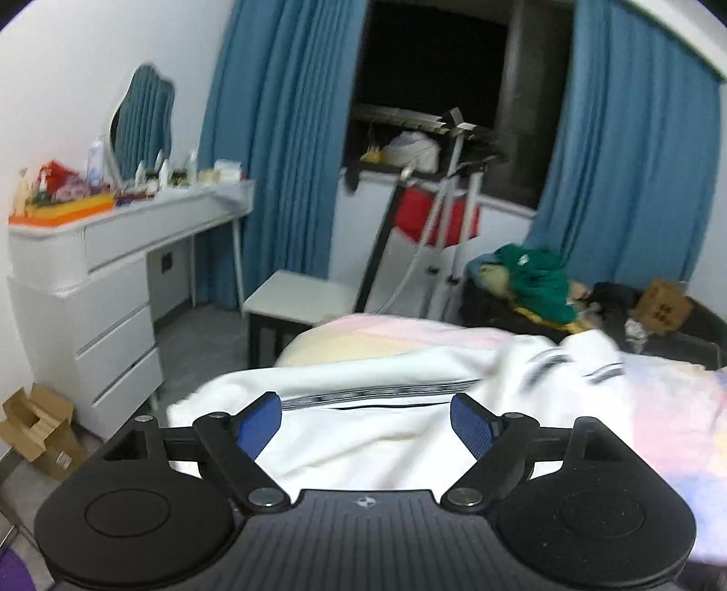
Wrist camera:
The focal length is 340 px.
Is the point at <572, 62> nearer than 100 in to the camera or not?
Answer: yes
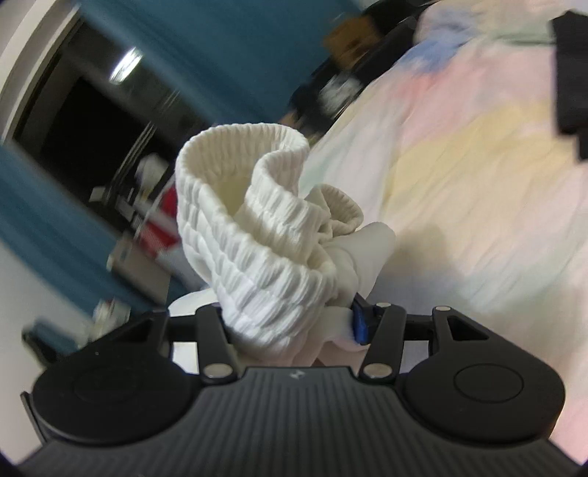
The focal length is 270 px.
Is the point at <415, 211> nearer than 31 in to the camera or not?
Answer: yes
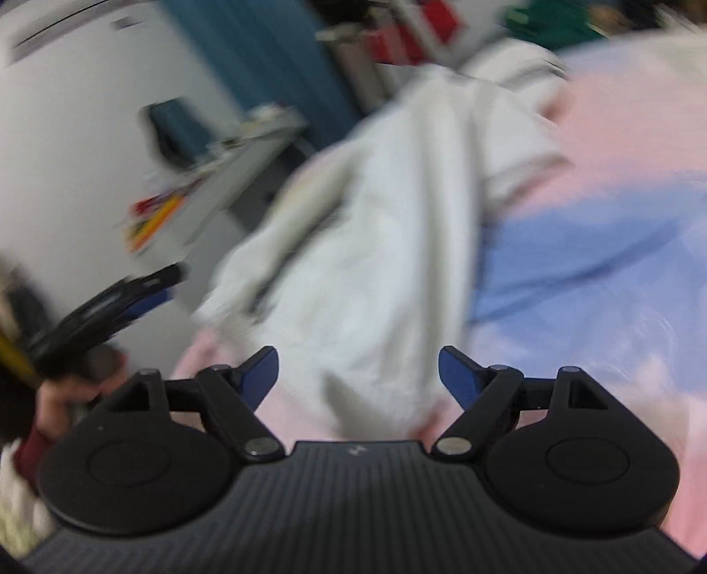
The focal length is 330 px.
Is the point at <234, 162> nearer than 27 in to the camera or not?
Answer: no
